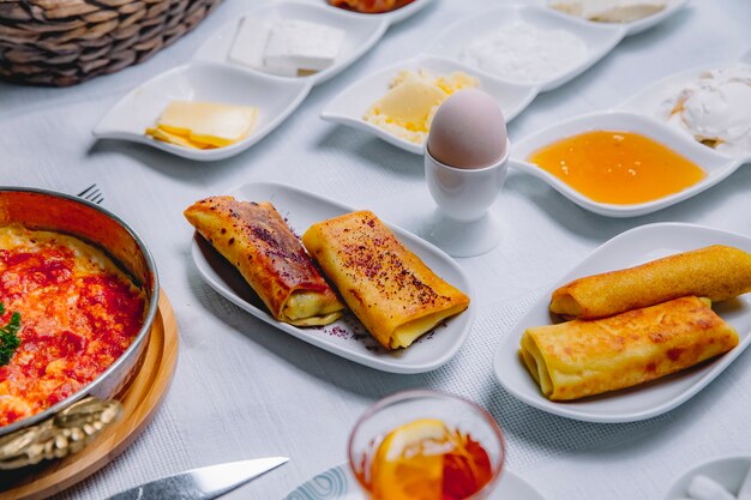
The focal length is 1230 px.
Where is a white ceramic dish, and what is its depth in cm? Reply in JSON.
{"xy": [346, 327], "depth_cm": 69.9}
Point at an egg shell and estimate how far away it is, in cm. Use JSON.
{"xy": [468, 131], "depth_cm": 70.9}
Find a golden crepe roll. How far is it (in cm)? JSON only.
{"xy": [623, 347], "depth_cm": 64.7}
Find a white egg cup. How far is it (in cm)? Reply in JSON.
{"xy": [464, 205], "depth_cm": 74.2}
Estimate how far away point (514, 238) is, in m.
0.768
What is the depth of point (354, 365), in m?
0.690
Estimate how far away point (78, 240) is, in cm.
71.8
